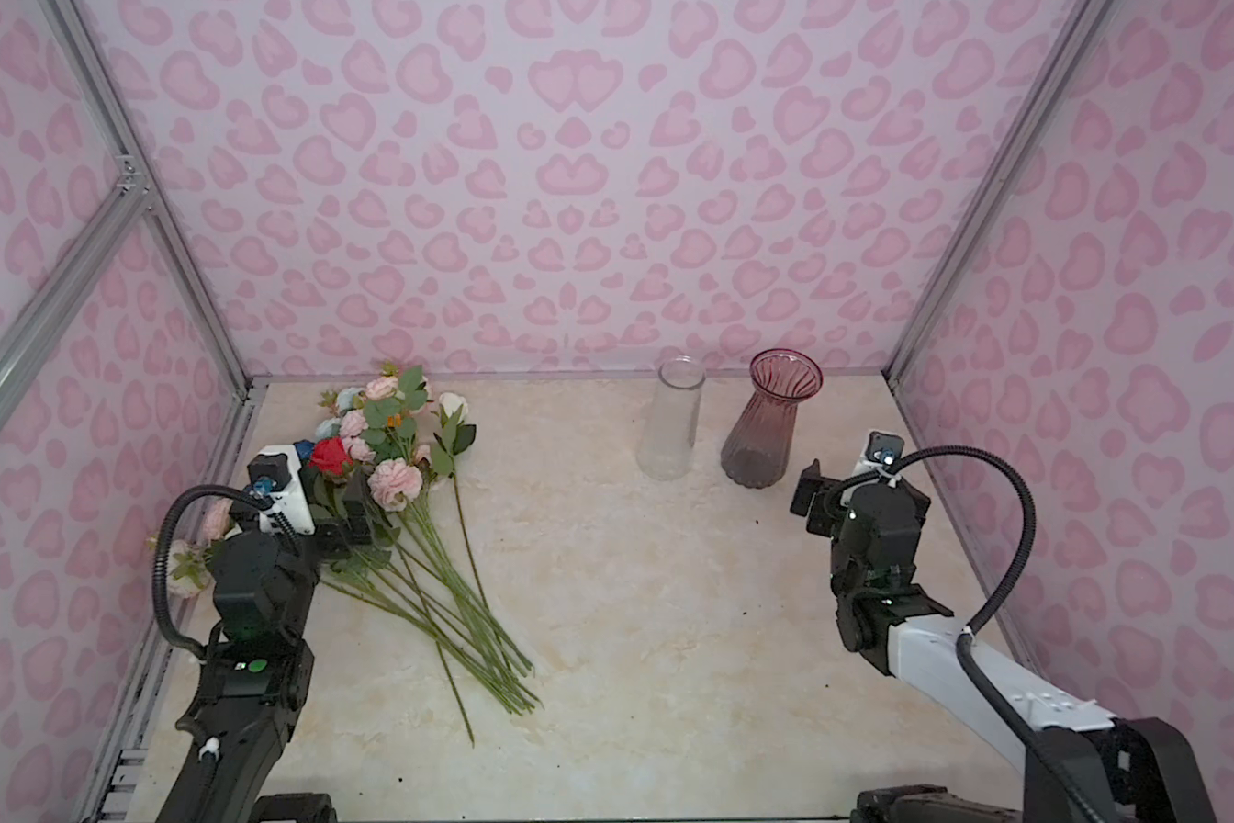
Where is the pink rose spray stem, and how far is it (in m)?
(409, 572), 0.967 m
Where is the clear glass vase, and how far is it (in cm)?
(665, 447), 109.1 cm
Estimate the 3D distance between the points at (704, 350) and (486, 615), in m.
0.626
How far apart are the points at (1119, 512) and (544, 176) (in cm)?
84.5
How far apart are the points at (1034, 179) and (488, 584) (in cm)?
93.1
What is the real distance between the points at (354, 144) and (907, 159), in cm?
77.4
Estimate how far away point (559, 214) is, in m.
1.035
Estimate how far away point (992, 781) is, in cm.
81.2
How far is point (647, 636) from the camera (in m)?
0.925
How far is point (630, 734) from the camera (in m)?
0.845
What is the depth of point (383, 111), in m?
0.917
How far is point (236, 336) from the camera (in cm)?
120.3
